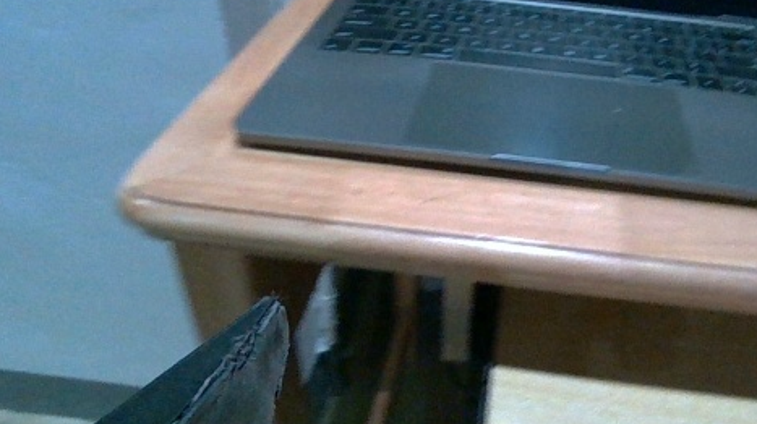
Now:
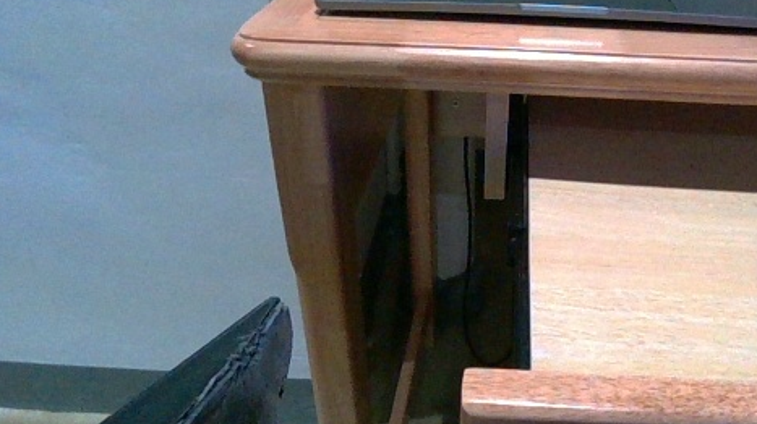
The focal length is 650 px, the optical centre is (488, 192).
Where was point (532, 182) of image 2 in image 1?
[497, 374]
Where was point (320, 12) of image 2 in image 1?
[239, 142]
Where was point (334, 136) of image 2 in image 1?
[260, 285]
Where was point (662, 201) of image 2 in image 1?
[655, 418]
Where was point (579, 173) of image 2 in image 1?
[557, 361]
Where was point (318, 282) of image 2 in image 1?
out of view
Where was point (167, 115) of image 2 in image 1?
[115, 145]
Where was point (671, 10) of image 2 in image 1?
[691, 174]
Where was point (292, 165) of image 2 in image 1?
[207, 317]
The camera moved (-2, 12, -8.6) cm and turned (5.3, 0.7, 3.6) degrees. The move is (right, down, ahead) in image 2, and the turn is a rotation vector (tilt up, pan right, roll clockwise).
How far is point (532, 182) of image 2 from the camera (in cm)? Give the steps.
In image 1: (497, 374)
Lens distortion: small
Corrected for the turn = (497, 374) rotated by (-5.3, -0.7, -3.6) degrees = (503, 440)
Disparity in y = 440 − 182 = 258 px
Pixels from centre = 440 − 192 = 248 px
Depth = (focal length × move down − pixels from centre × move ahead) ÷ disparity = (650 × 12 − 248 × (-8.6)) ÷ 258 = (7800 − (-2132.8)) ÷ 258 = 9932.8 ÷ 258 = 38.5 cm
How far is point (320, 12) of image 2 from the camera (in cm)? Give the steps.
In image 1: (239, 142)
Lens distortion: small
Corrected for the turn = (239, 142) rotated by (-5.3, -0.7, -3.6) degrees = (230, 218)
Disparity in y = 218 − 12 = 206 px
Pixels from centre = 218 − 192 = 26 px
Depth = (focal length × move down − pixels from centre × move ahead) ÷ disparity = (650 × 12 − 26 × (-8.6)) ÷ 206 = (7800 − (-223.6)) ÷ 206 = 8023.6 ÷ 206 = 38.9 cm
